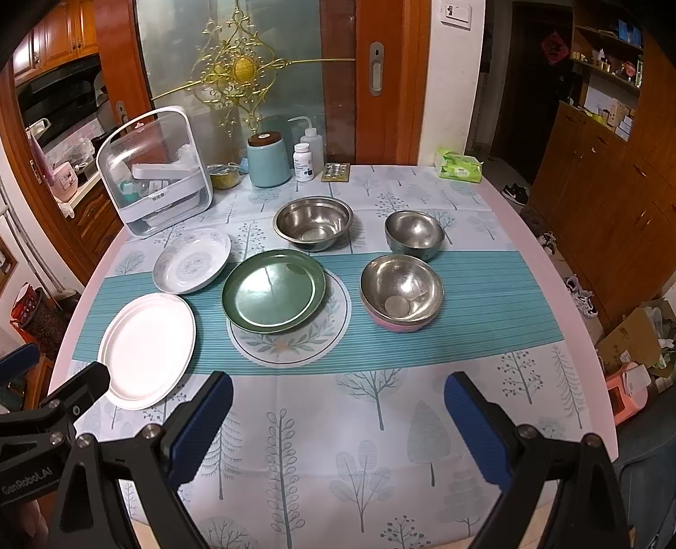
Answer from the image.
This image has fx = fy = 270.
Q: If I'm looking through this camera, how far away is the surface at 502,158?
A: 104.2 in.
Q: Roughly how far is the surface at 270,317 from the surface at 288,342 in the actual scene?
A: Looks like 2.0 in.
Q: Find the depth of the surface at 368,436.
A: Somewhere near 11.5 in.
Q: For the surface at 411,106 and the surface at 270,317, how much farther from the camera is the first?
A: Close to 8.8 in.
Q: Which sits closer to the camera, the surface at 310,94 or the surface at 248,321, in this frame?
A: It's the surface at 248,321.
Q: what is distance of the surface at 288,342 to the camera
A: The camera is 15.1 in from the surface at 288,342.
